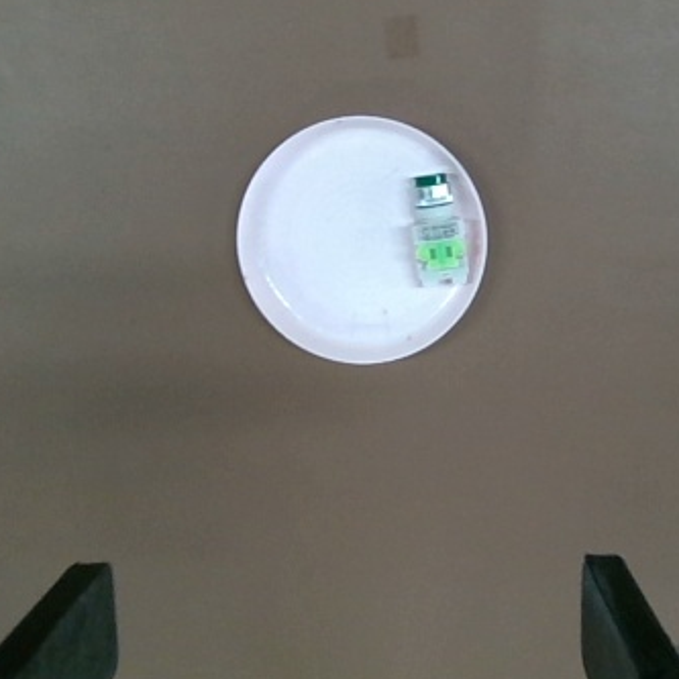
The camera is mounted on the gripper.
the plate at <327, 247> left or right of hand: left
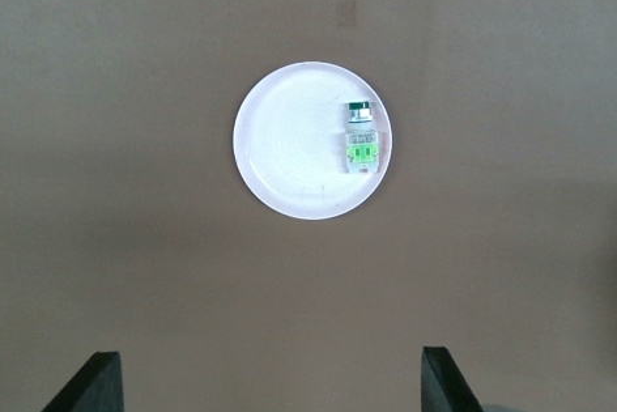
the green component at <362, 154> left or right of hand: right
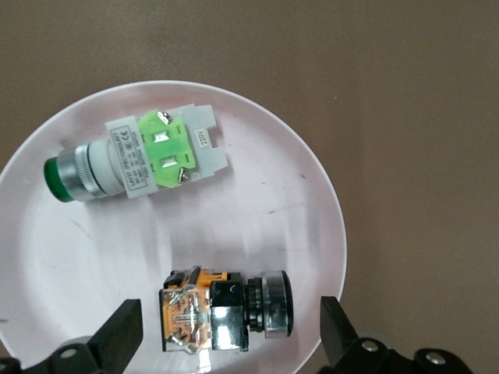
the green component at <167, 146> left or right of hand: left
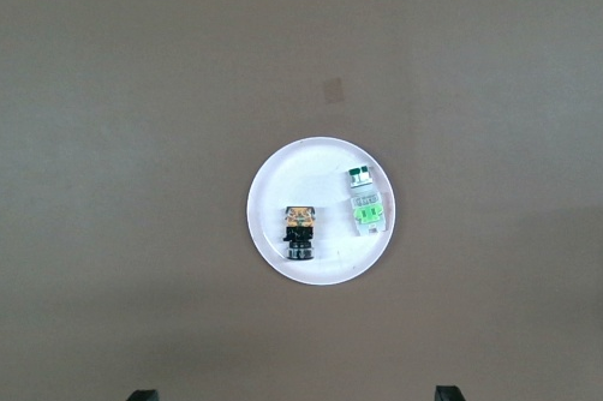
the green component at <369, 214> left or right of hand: right
